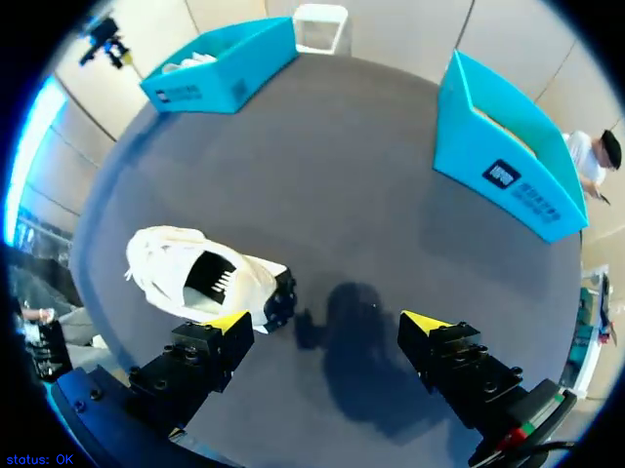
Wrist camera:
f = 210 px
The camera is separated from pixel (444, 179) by 30.0 cm.
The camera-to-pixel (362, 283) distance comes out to 26.2 cm.
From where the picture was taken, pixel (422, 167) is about 30.5 cm away.
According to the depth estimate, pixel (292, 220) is 28.5 cm from the camera.
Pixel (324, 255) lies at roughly 27.2 cm from the camera.
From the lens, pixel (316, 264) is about 27.0 cm away.
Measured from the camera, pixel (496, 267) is 25.9 cm away.
